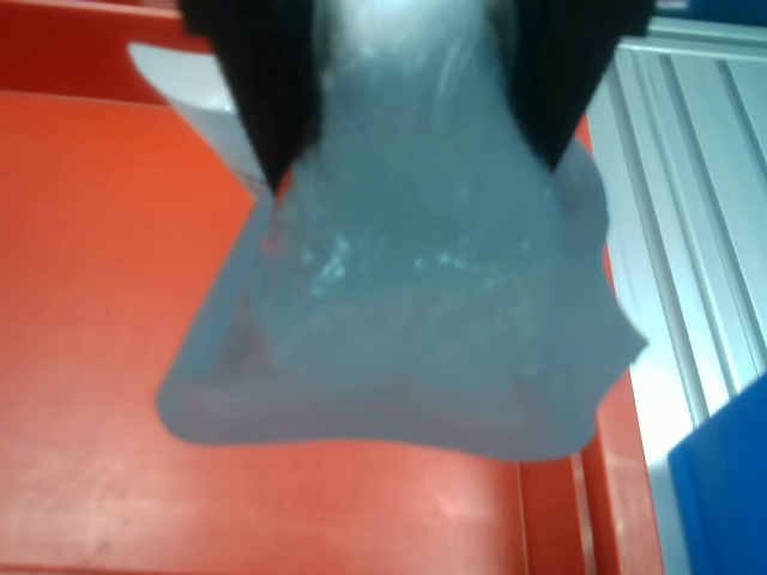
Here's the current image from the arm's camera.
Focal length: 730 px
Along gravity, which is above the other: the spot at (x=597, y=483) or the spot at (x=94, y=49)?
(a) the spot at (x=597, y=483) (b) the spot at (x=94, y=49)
a
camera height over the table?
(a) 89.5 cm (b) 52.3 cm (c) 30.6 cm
c
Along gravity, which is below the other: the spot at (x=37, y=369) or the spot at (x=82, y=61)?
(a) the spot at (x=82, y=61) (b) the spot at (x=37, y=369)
b
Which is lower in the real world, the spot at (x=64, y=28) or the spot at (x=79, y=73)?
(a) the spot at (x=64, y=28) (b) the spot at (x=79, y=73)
b
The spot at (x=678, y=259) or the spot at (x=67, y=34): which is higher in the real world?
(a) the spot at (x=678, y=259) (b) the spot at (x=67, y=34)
b
